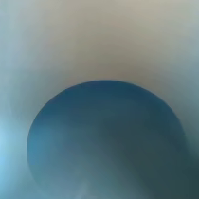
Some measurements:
> Compute the norm of the vector from the spot at [59, 77] to the phone at [106, 123]. Answer in mm.
16 mm.
> Camera distance of the phone at [106, 123]? Answer in mm.
75 mm.
> Say the depth of the spot at [59, 77]. Answer in mm.
73 mm.
> I'd like the distance from the camera to the spot at [170, 172]. Answer in mm.
78 mm.
> how far the spot at [141, 29] from the spot at [93, 167]
Answer in mm.
36 mm.
> Quick check: how far is the spot at [62, 119] from the spot at [40, 77]? Answer in mm.
11 mm.
> In this photo, does the spot at [93, 167] lie less than 200 mm from the point the shot was taken from?
Yes.
